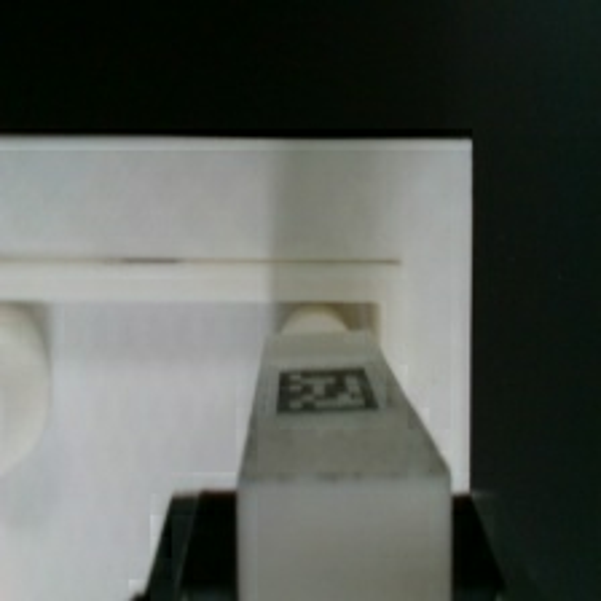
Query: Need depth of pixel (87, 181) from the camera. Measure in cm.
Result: 12.8 centimeters
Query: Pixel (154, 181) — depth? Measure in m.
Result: 0.128 meters
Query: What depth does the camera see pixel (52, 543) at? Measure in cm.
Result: 15.8 centimeters
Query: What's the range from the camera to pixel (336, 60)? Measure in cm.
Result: 15.1 centimeters
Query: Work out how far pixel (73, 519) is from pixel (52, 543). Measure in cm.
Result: 1.0 centimeters
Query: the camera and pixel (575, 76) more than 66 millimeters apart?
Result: yes
